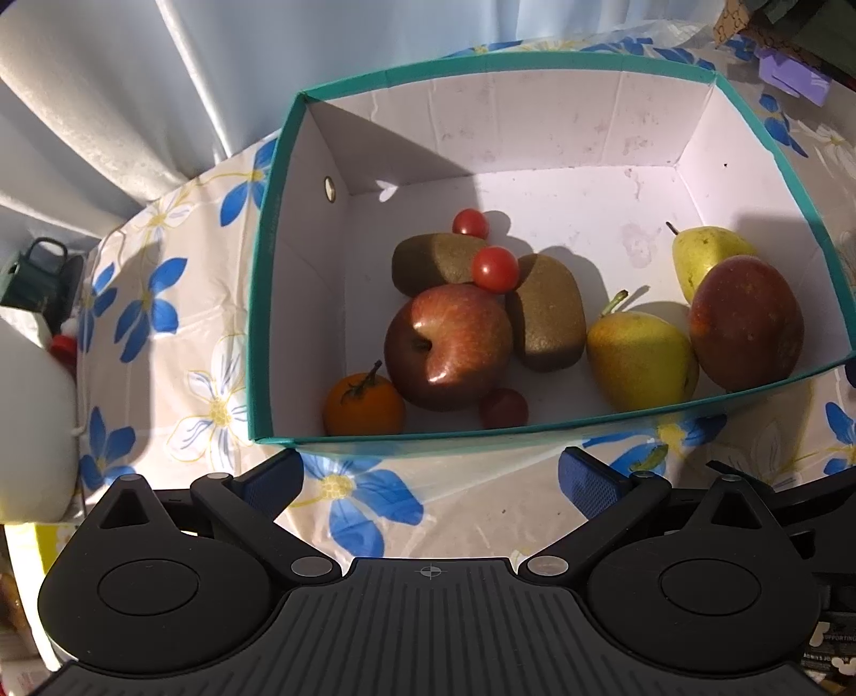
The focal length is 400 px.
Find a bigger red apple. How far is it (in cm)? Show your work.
Position in the image: (447, 349)
Endpoints: (385, 356), (511, 338)
Size in pixels = sqrt((511 - 385)**2 + (356 - 338)**2) = 127 px
Physical size ~ 6.5 cm
Depth = focal length * physical size / size in pixels = 400 * 6.5 / 127 = 20.5 cm
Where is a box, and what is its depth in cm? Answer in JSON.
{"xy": [583, 151], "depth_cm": 25.9}
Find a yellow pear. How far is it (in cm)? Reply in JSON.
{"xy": [643, 363], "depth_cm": 17.4}
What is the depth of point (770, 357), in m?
0.130
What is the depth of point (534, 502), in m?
0.211
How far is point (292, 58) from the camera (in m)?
0.280
